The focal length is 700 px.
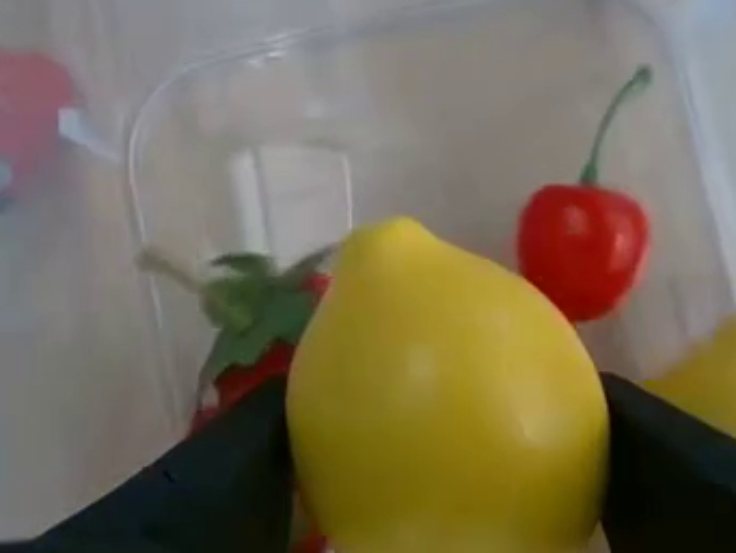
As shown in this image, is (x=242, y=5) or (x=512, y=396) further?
(x=242, y=5)

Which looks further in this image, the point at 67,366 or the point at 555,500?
the point at 67,366

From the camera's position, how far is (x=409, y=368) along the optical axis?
0.08m

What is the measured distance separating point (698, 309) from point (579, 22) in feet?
0.20

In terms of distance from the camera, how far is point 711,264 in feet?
0.45

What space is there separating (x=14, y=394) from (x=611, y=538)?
11.8 cm

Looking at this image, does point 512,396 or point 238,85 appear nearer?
point 512,396

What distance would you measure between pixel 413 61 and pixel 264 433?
0.09m

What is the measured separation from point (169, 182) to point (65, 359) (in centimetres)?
4.2

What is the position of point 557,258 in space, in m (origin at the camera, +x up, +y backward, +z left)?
(0.003, -0.120, -0.033)

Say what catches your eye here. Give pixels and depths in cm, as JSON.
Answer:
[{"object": "yellow lemon", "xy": [447, 433], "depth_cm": 8.0}, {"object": "cherry", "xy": [581, 251], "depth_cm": 11.8}]

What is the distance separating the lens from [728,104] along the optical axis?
138mm

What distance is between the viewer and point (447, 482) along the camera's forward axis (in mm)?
80

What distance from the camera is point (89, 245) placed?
0.479 ft

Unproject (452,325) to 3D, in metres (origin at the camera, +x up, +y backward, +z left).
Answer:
(-0.006, -0.084, -0.010)

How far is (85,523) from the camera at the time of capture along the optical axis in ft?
0.21

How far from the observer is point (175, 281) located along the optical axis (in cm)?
14.4

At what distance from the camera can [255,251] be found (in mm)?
143
